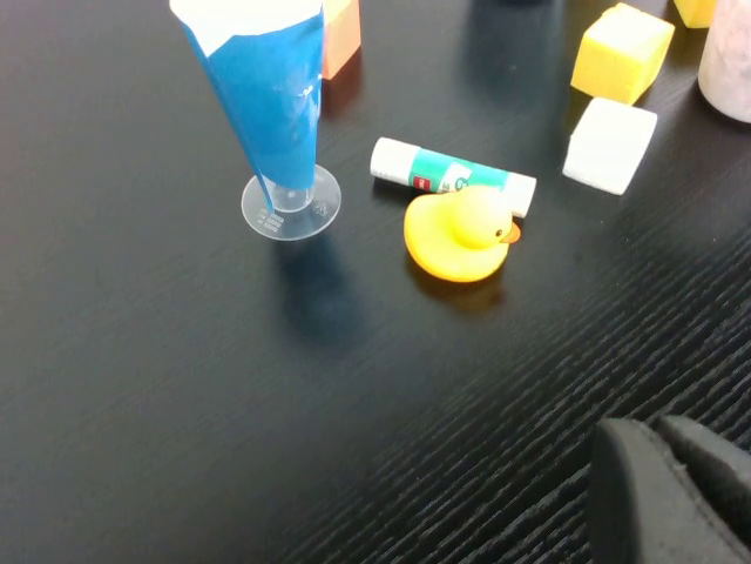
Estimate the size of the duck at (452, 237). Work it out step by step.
Actual size ~ 5.3 cm
Endpoints: (407, 247), (515, 224)
Size in pixels = sqrt((515 - 407)**2 + (247 - 224)**2) = 110 px
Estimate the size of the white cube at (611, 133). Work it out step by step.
Actual size ~ 4.3 cm
Endpoints: (591, 186), (624, 104)
Size in pixels = sqrt((624 - 591)**2 + (186 - 104)**2) = 88 px
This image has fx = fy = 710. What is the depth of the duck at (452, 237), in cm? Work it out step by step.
Depth = focal length * actual size / size in pixels = 710 * 5.3 / 110 = 34.2 cm
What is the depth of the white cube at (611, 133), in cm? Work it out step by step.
Depth = focal length * actual size / size in pixels = 710 * 4.3 / 88 = 34.7 cm
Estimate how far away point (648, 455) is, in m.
0.10
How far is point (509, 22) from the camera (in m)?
0.45
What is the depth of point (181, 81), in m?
0.44
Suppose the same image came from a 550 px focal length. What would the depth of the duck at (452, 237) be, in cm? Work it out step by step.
Depth = focal length * actual size / size in pixels = 550 * 5.3 / 110 = 26.5 cm
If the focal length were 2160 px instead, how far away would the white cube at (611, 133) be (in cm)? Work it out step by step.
Depth = focal length * actual size / size in pixels = 2160 * 4.3 / 88 = 105.5 cm
